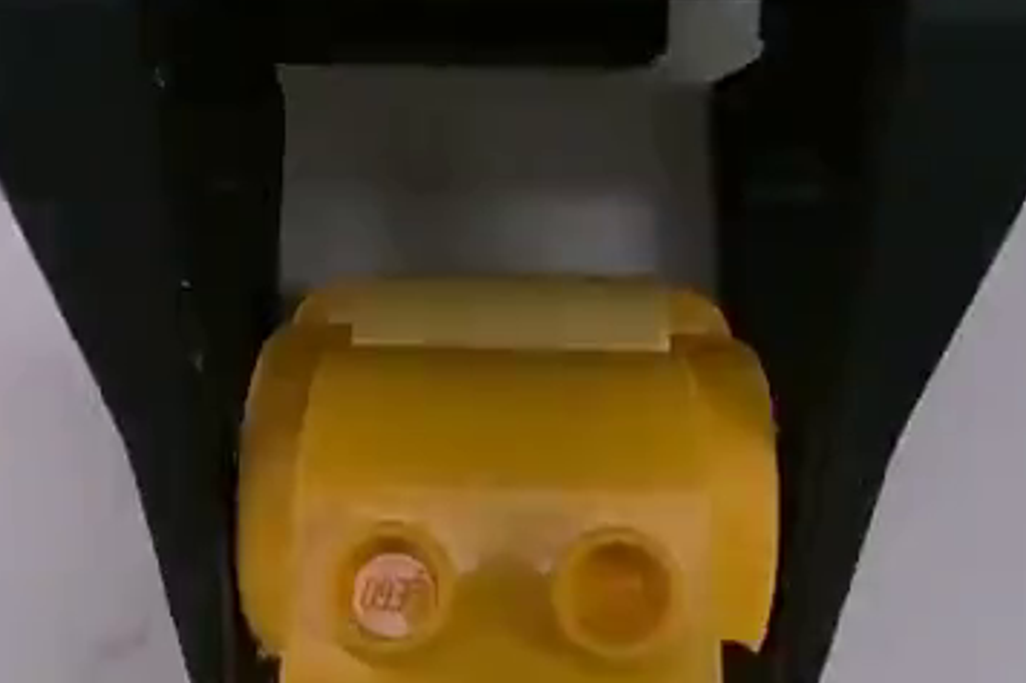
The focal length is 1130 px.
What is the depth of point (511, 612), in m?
0.083
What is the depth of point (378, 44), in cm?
14.1
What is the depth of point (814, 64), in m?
0.118
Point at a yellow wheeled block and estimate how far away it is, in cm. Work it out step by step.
Pixel: (511, 479)
Edges: (255, 632), (762, 632)
Size in the image = 762 - 255 = 507 px
Real size: about 4.2 cm
Depth = focal length * real size / size in the image = 1130 * 4.2 / 507 = 9.4 cm
